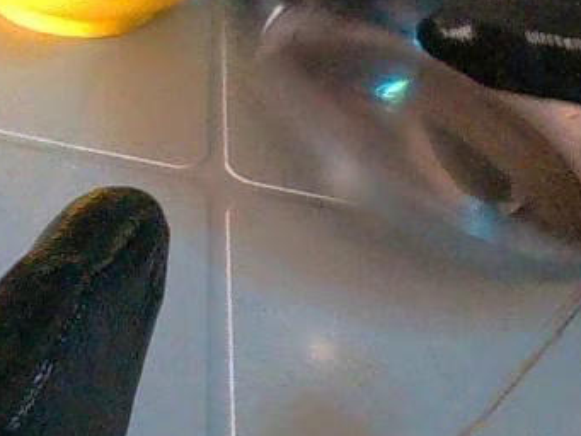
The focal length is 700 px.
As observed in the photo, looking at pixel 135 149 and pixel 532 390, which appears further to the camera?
pixel 135 149

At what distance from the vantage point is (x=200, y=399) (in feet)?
0.482

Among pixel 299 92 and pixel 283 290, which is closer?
pixel 283 290

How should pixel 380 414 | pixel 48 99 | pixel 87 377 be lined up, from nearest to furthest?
1. pixel 87 377
2. pixel 380 414
3. pixel 48 99

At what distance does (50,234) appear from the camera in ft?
0.276

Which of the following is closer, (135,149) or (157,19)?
(135,149)

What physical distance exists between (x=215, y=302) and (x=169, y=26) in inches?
5.03

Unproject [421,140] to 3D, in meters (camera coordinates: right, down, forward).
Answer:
(0.044, -0.026, 0.230)

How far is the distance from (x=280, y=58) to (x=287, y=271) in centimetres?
9.5

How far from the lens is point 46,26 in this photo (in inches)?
9.30

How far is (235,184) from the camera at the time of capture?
198 mm

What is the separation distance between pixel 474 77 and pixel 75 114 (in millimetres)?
127

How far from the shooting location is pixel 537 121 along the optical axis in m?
0.249

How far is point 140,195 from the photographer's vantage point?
9.6 centimetres

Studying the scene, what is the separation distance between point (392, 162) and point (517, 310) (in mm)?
62

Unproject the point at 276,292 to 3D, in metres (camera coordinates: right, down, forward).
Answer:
(-0.003, 0.018, 0.172)

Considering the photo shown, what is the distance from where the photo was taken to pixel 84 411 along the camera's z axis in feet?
0.239

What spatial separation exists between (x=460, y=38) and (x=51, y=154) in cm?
13.0

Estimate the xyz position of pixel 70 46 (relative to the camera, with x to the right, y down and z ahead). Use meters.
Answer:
(-0.074, -0.058, 0.236)

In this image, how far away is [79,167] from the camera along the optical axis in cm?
19.5

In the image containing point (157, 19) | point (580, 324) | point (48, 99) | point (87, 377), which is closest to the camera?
point (87, 377)

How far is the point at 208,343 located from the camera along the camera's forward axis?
158 mm
